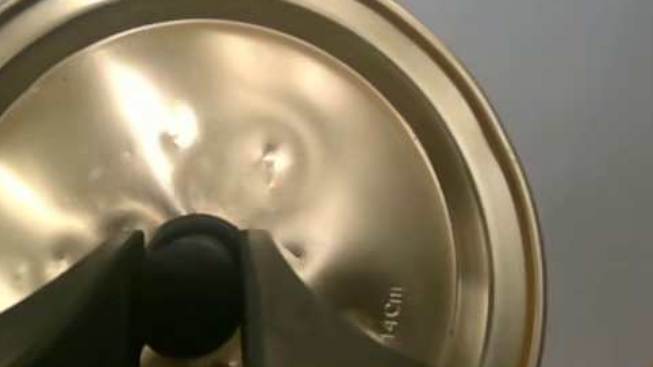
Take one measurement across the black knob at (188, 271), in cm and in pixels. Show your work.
Actual size ≈ 3.2 cm
Edges: (188, 215), (188, 358)
Size in the image = 358 - 215 = 143 px
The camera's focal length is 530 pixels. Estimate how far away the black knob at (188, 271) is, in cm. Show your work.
Distance from the camera = focal length × actual size / size in the image = 530 × 3.2 / 143 = 11.9 cm
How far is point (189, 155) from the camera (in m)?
0.138
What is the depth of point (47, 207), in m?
0.138
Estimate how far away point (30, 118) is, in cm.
14.0
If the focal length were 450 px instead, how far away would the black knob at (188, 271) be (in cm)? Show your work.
Distance from the camera = focal length × actual size / size in the image = 450 × 3.2 / 143 = 10.1 cm
